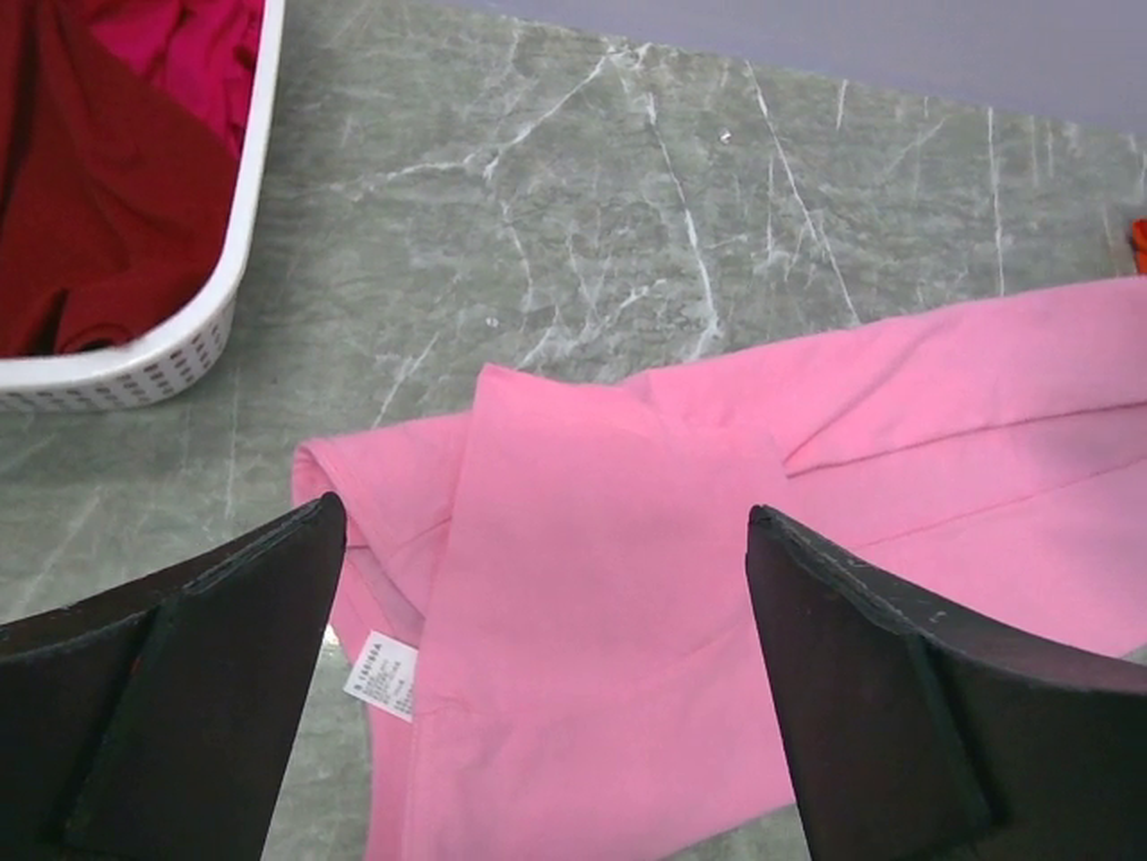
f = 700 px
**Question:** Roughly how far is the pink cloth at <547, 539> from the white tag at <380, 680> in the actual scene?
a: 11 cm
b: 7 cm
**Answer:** a

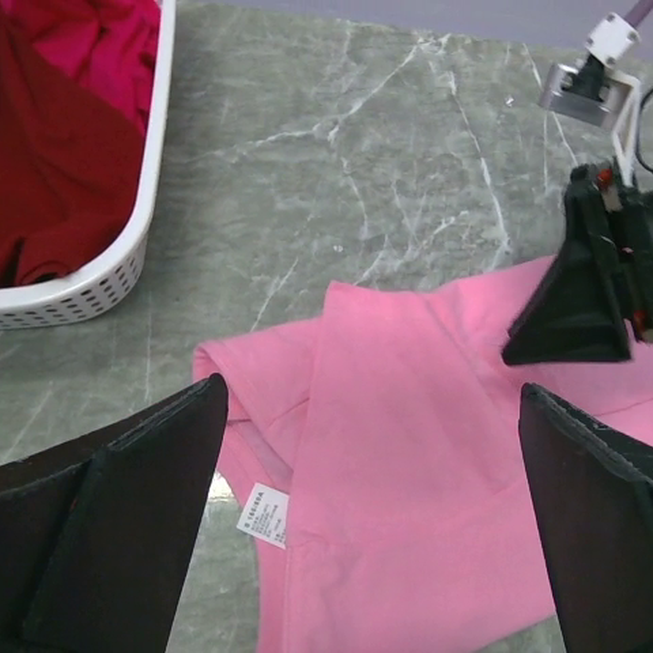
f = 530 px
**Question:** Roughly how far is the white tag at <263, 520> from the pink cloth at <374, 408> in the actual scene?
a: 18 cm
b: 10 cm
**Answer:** b

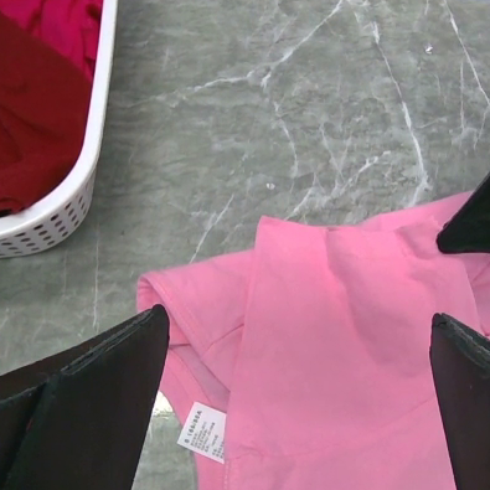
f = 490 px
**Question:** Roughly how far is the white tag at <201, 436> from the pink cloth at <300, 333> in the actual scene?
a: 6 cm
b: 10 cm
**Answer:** b

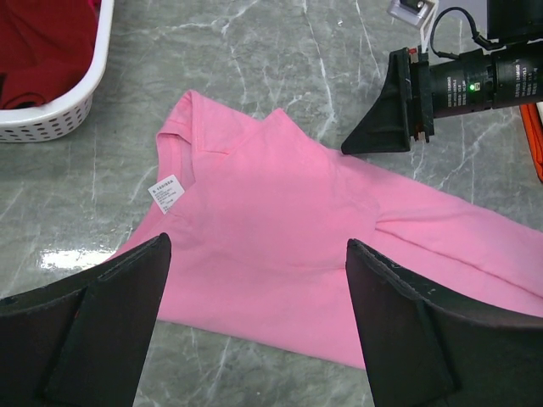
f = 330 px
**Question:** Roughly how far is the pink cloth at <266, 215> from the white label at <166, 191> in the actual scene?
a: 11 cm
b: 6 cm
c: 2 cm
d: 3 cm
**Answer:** a

